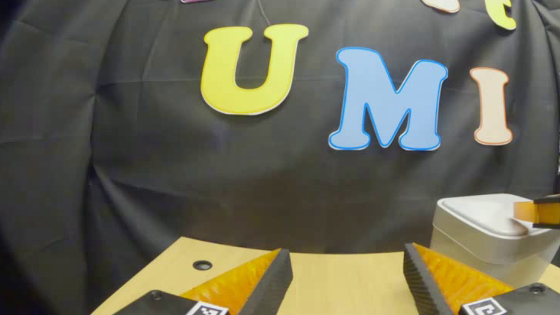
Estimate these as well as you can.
Prompt: From where this photo was taken, how far away is the point at column 391, row 4?
(1) 595 millimetres
(2) 1119 millimetres
Response: 1

Prompt: How far is the point at column 388, row 138 from me, looking through this camera?
(1) 628 millimetres
(2) 1044 millimetres
Response: 1

Prompt: the depth at the point at column 401, row 154?
(1) 642 millimetres
(2) 1037 millimetres
Response: 1

Prompt: Estimate, in the real 3D scene, the distance from the point at column 223, row 147 to the point at column 473, row 255.
(1) 672 millimetres
(2) 392 millimetres
Response: 1

Prompt: From the camera's viewpoint, is the point at column 473, row 255 closer in than the point at column 446, row 181?
(1) Yes
(2) No
Response: 1

Prompt: depth from camera for the point at column 223, row 147
(1) 486 millimetres
(2) 718 millimetres
Response: 2

Prompt: Find the depth of the point at column 228, row 264.
(1) 5631 millimetres
(2) 650 millimetres
(3) 2742 millimetres
(4) 1336 millimetres
Response: 2

Prompt: If you stretched a string from the point at column 391, row 4 straight to the point at column 401, row 154, how long would it be?
(1) 1055 millimetres
(2) 570 millimetres
Response: 2

